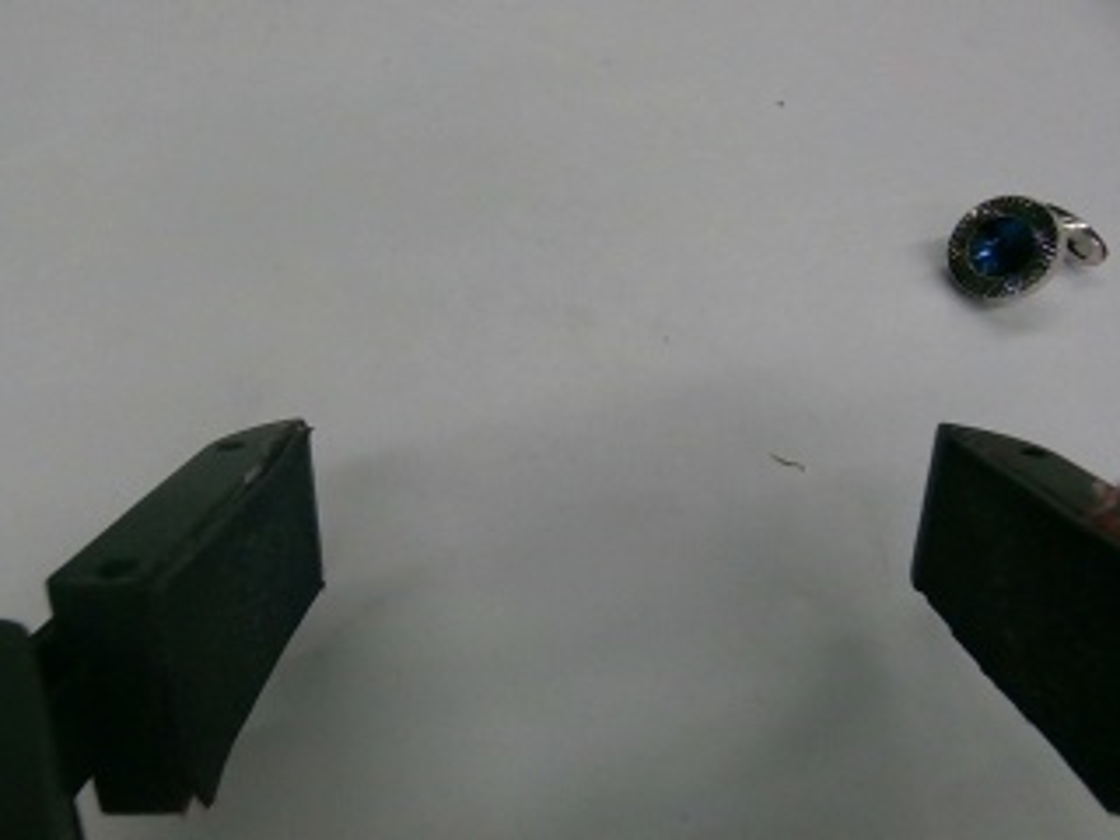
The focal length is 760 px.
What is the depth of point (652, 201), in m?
0.154
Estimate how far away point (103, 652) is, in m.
0.061
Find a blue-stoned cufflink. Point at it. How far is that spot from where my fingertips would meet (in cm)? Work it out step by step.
Where the fingertips would meet: pixel (611, 470), depth ≈ 11.4 cm
Blue-stoned cufflink: pixel (1013, 236), depth ≈ 13.6 cm
Forward = object depth - fingertip depth = 13.6 - 11.4 = 2.2 cm
Right of the fingertips ≈ 7.5 cm
Down from the fingertips ≈ -4.1 cm
Straight-line distance = √(forward² + right² + down²) = √(2.2² + 7.5² + (-4.1)²) = 8.8 cm
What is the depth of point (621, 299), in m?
0.140
